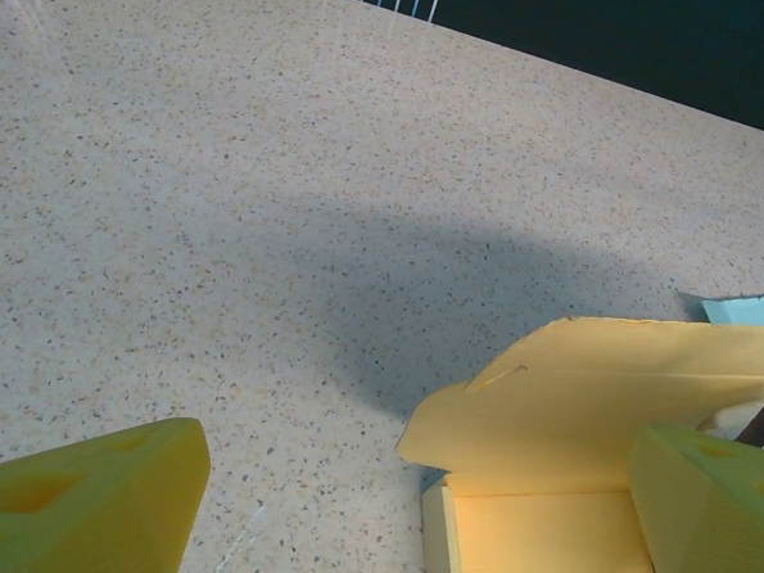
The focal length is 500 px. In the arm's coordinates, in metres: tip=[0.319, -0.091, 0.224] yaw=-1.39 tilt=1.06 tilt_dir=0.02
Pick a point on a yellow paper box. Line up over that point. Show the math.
Yellow paper box: at (532, 438)
Going straight down, the gripper lands at: (305, 531)
Offset right in the image ≈ 0.088 m
Offset up in the image ≈ 0.034 m
Image right, in the arm's axes = (cos(yaw), sin(yaw)) = (cos(-1.39), sin(-1.39)) = (0.180, -0.984)
Image up, in the arm's axes = (-sin(yaw), cos(yaw)) = (0.984, 0.180)
Move = offset right × image right + offset up × image up = 0.088 × (0.180, -0.984) + 0.034 × (0.984, 0.180) = (0.049, -0.080) m
Target = tip + move = (0.319, -0.091) + (0.049, -0.080) = (0.368, -0.171) m
Length of the move = √(0.049² + (-0.080)²) = 0.094 m
Already lined up (within 0.02 m)? 0.094 ≥ 0.02, so no
